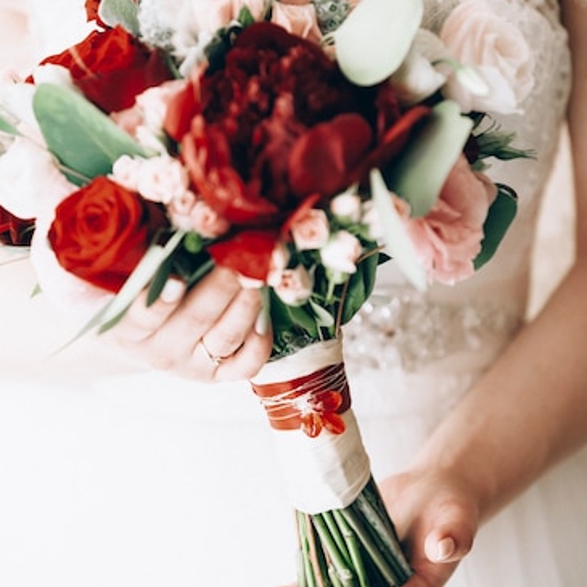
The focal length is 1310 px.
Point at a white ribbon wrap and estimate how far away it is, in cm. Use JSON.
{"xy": [320, 454], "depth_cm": 75.4}
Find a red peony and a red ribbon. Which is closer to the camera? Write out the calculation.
Red peony: pixel (282, 126), depth ≈ 59.0 cm
Red ribbon: pixel (306, 402), depth ≈ 75.0 cm
Compare the depths: 59.0 < 75.0
Answer: red peony
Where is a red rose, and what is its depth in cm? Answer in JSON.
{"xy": [113, 68], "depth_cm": 63.7}
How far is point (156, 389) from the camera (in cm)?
97.8
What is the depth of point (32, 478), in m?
0.97
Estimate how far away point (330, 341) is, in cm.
74.5
